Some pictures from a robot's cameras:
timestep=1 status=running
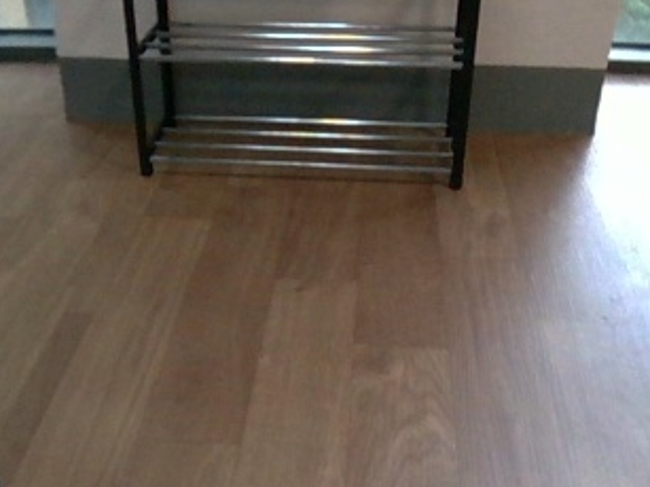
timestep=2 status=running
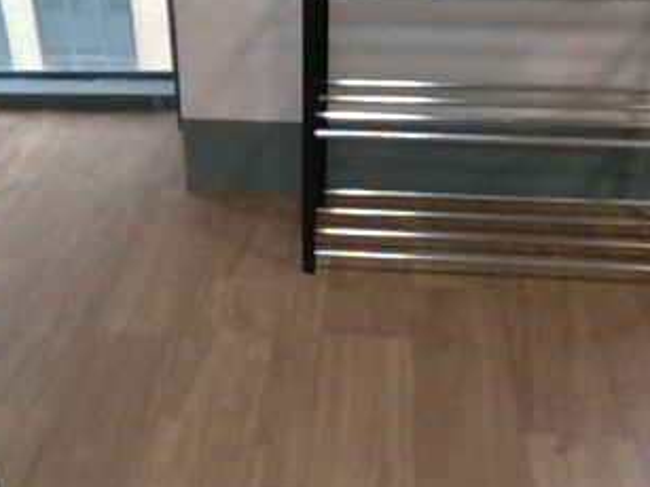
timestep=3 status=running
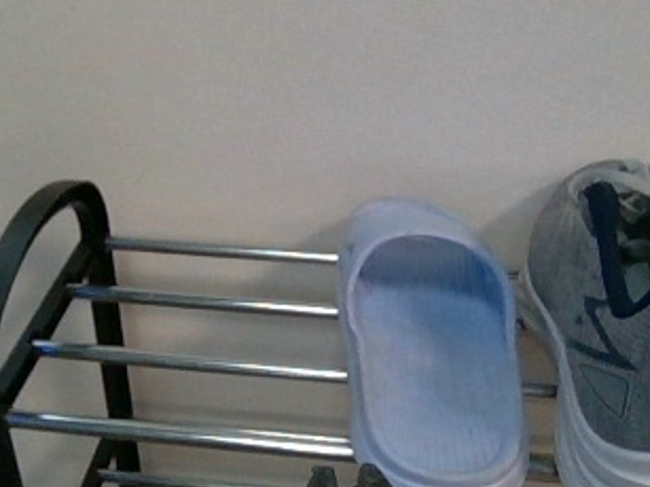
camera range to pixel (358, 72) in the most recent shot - 0.52 metres.
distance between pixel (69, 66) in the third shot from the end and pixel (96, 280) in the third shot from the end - 0.63 metres.
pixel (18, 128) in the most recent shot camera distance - 0.55 metres.
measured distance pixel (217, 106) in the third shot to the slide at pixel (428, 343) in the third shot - 0.21 metres.
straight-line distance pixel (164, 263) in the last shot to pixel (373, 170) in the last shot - 0.16 metres.
